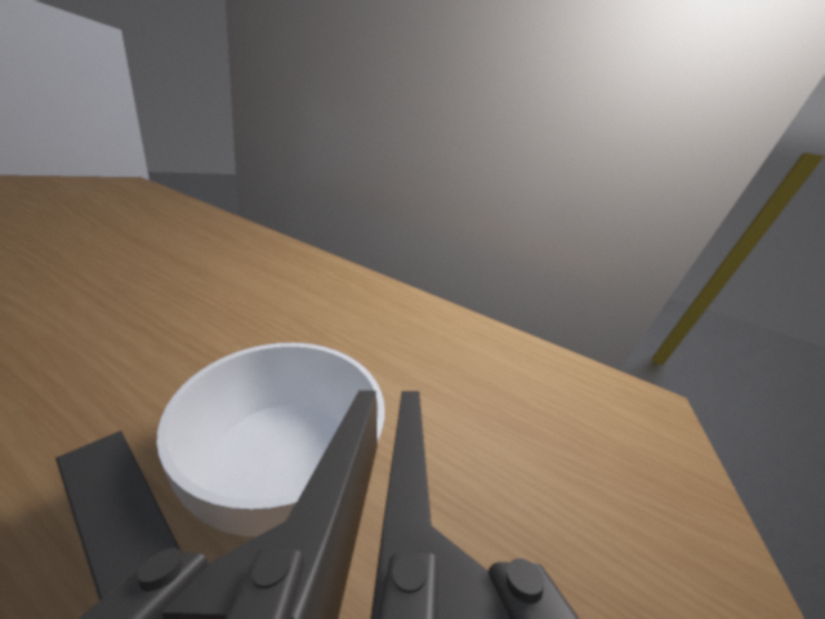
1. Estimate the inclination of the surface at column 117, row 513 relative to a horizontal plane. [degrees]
0
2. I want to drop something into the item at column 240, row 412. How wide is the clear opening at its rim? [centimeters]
9.5
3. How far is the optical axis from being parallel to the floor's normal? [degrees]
62
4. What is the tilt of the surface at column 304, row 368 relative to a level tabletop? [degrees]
82
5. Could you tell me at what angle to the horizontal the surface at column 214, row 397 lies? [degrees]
79
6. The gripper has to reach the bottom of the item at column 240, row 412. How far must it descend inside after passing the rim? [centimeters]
4.1
